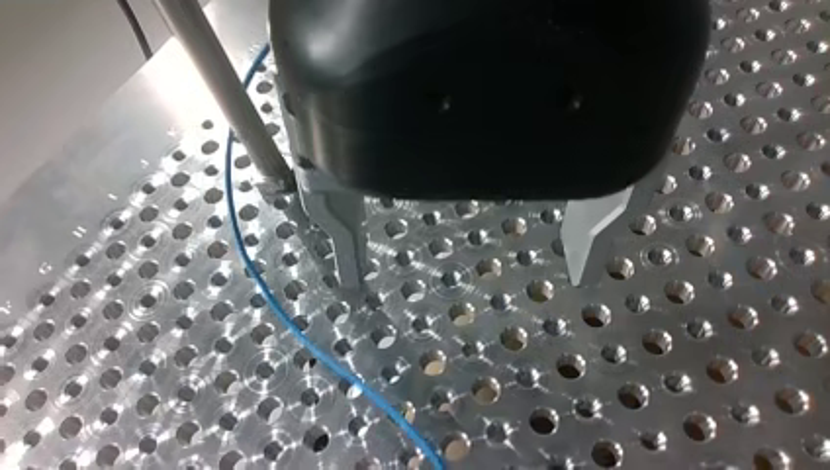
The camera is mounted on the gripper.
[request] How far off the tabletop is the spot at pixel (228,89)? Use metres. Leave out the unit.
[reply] 0.054
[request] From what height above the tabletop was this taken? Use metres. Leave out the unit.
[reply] 0.188
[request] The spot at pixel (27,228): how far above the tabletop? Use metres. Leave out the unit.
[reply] 0.000
